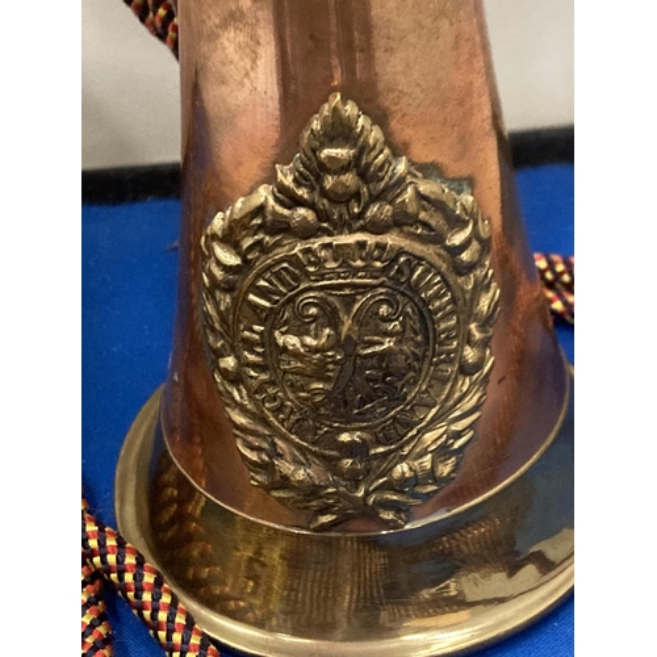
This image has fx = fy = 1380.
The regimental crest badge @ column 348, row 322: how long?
8.5 cm

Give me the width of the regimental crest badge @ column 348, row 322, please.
5.8 cm

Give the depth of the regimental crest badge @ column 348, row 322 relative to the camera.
27.6 cm

